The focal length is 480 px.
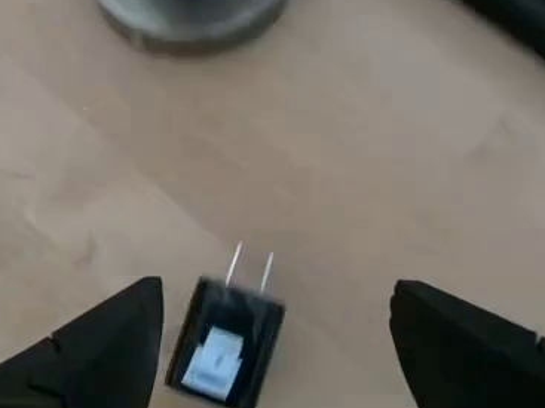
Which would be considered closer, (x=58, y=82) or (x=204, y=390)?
(x=204, y=390)

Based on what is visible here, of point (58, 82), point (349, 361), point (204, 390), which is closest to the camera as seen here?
point (204, 390)

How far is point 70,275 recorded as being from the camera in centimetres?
18.3

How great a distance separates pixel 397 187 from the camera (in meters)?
0.205

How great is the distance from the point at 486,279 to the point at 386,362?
0.053 m

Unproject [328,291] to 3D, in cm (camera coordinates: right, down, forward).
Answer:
(2.2, 3.5, 19.1)

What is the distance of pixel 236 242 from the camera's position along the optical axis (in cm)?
19.3

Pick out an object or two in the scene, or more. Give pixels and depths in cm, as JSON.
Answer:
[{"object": "black plug", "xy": [226, 347], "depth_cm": 15.2}]

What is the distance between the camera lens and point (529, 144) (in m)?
0.215

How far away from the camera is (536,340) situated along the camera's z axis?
0.075 metres

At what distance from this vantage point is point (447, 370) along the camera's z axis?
84 millimetres

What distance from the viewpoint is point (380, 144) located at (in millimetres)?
210

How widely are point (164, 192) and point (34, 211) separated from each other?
5.4 cm

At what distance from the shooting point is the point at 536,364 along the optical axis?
67 mm

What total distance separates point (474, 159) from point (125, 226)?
14.9 centimetres

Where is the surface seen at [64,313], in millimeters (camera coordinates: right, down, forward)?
(-81, 43, 179)

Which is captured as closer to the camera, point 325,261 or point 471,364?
point 471,364

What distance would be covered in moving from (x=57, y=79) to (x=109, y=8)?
0.128 feet
